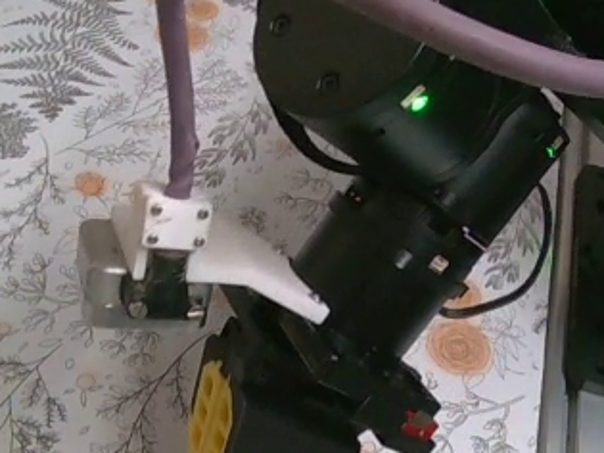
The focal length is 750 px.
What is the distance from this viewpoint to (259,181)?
0.503 metres

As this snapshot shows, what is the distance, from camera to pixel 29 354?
1.278 ft

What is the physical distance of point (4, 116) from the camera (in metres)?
0.510

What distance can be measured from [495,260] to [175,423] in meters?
0.235

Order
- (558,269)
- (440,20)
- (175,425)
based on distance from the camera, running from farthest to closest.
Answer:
1. (558,269)
2. (175,425)
3. (440,20)

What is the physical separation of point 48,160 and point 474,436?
31.3 centimetres

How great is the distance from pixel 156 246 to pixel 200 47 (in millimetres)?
400

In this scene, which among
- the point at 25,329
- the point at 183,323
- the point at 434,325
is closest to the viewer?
the point at 183,323

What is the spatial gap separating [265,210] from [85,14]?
0.239 meters

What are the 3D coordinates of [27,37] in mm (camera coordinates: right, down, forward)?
(-201, -137, 572)

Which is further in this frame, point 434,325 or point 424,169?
point 434,325

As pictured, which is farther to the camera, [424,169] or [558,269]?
[558,269]

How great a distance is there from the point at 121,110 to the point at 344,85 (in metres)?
0.359

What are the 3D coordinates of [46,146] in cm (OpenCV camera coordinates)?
(-16.4, -5.0, 49.6)

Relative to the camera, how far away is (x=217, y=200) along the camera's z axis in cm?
48.6

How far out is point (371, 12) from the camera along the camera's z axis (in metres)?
0.143

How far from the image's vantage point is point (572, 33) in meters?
0.252

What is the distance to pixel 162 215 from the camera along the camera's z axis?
8.66 inches

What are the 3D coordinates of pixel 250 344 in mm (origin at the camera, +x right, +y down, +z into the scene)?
(-19, 43, 269)

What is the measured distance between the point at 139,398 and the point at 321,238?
0.532 feet

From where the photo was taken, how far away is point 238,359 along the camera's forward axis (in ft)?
0.893

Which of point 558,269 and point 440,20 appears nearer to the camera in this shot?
point 440,20

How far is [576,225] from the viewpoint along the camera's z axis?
0.512 metres
